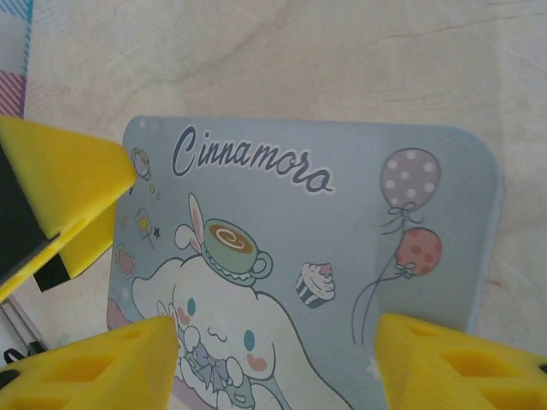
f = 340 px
Measure how much further back pixel (163, 246) is relative to pixel (58, 204). Use a full sentence.
Measured from the camera, pixel (163, 246) sits behind pixel (58, 204) by 6.5 centimeters.

Find the distance between pixel (320, 108) and the camera. Use a full sentence.
Along the camera's viewing axis, pixel (320, 108) is 19.3 centimeters out.

How much extra distance from the camera does pixel (401, 88) have compared with pixel (447, 353)? Use a full sentence.
How much farther pixel (401, 88) is than pixel (447, 353) from the camera: 9.5 centimeters.

